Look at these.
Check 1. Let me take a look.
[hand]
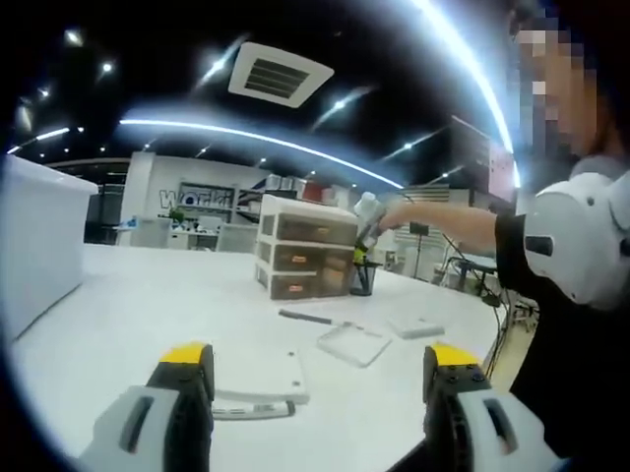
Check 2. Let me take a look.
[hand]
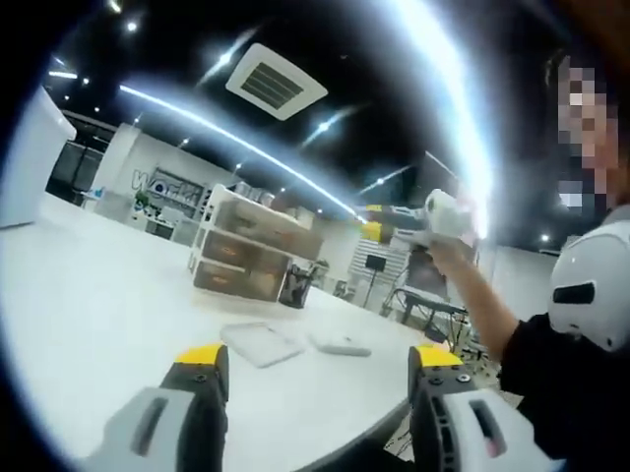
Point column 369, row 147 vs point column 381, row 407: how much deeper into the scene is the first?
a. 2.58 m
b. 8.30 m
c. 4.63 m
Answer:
a
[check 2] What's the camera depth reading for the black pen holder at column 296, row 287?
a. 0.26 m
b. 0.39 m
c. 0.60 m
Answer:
c
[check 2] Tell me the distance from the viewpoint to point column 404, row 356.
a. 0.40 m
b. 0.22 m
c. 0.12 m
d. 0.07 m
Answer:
a
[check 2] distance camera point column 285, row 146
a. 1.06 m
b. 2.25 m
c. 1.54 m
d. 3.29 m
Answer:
d
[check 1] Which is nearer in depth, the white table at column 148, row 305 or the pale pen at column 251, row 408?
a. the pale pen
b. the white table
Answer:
a
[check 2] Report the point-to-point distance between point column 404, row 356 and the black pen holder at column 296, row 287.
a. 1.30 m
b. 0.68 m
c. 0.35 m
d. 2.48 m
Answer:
c
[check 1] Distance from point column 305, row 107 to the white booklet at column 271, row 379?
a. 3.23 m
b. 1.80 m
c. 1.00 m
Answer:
a
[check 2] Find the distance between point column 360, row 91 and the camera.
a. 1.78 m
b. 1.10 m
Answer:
a
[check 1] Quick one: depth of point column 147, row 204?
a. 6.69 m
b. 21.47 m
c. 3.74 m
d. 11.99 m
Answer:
c
